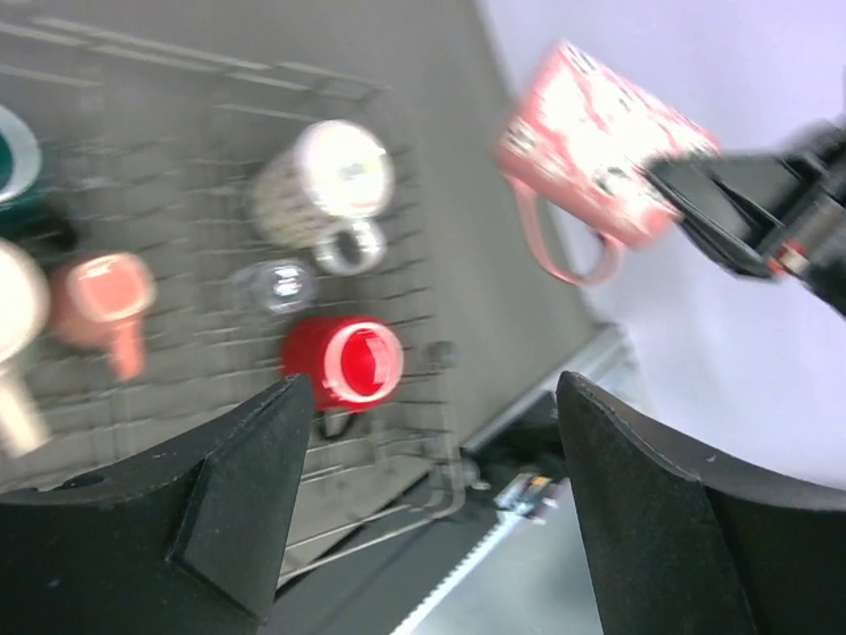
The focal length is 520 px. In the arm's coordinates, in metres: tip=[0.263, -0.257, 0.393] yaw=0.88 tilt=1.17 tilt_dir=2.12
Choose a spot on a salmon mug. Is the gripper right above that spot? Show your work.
Salmon mug: at (576, 142)
Where the gripper would land: (174, 405)
Gap right in the picture ≈ 0.151 m
Gap up in the picture ≈ 0.153 m
Picture right, in the arm's axes = (cos(yaw), sin(yaw)) = (cos(0.88), sin(0.88)) = (0.637, 0.771)
Picture up, in the arm's axes = (-sin(yaw), cos(yaw)) = (-0.771, 0.637)
Move = gap right × picture right + gap up × picture up = 0.151 × (0.637, 0.771) + 0.153 × (-0.771, 0.637) = (-0.022, 0.214) m
Goal = tip + move = (0.263, -0.257) + (-0.022, 0.214) = (0.241, -0.043) m
Distance to move = √((-0.022)² + 0.214²) = 0.215 m
Lined up (within 0.02 m)? 0.215 ≥ 0.02, so no
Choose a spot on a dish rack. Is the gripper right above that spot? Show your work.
Dish rack: at (156, 131)
Where the gripper would land: (174, 405)
Gap right in the picture ≈ -0.038 m
Gap up in the picture ≈ 0.245 m
Picture right, in the arm's axes = (cos(yaw), sin(yaw)) = (cos(0.88), sin(0.88)) = (0.637, 0.771)
Picture up, in the arm's axes = (-sin(yaw), cos(yaw)) = (-0.771, 0.637)
Move = gap right × picture right + gap up × picture up = -0.038 × (0.637, 0.771) + 0.245 × (-0.771, 0.637) = (-0.213, 0.127) m
Goal = tip + move = (0.263, -0.257) + (-0.213, 0.127) = (0.050, -0.130) m
Distance to move = √((-0.213)² + 0.127²) = 0.248 m
Lined up (within 0.02 m)? 0.248 ≥ 0.02, so no
